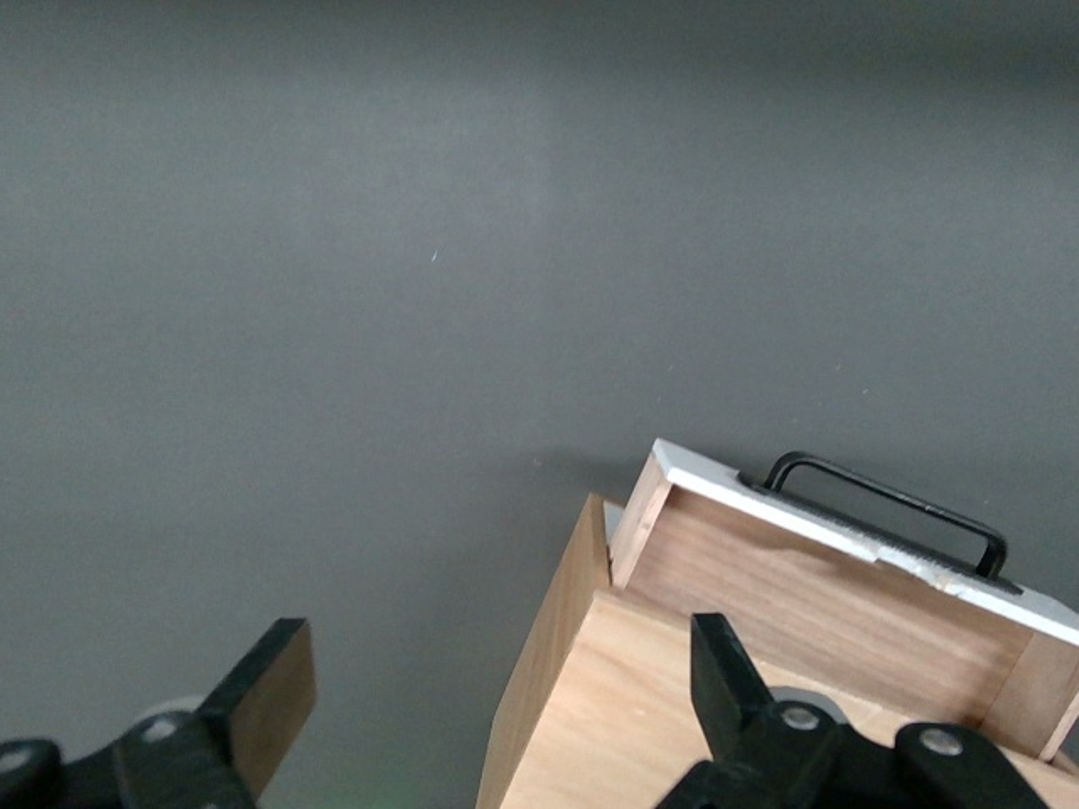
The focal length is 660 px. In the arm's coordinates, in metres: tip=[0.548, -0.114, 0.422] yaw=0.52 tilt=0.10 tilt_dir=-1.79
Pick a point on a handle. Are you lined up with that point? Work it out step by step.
Handle: at (995, 555)
Spot straight below the gripper: (566, 403)
Error right in the picture ≈ 0.297 m
Error up in the picture ≈ -0.086 m
Picture right, in the arm's axes = (cos(yaw), sin(yaw)) = (cos(0.52), sin(0.52)) = (0.868, 0.497)
Picture up, in the arm's axes = (-sin(yaw), cos(yaw)) = (-0.497, 0.868)
Move = error right × picture right + error up × picture up = 0.297 × (0.868, 0.497) + (-0.086) × (-0.497, 0.868) = (0.301, 0.073) m
Target = tip + move = (0.548, -0.114) + (0.301, 0.073) = (0.849, -0.041) m
Length of the move = √(0.301² + 0.073²) = 0.310 m
Lined up (within 0.02 m)? 0.310 ≥ 0.02, so no
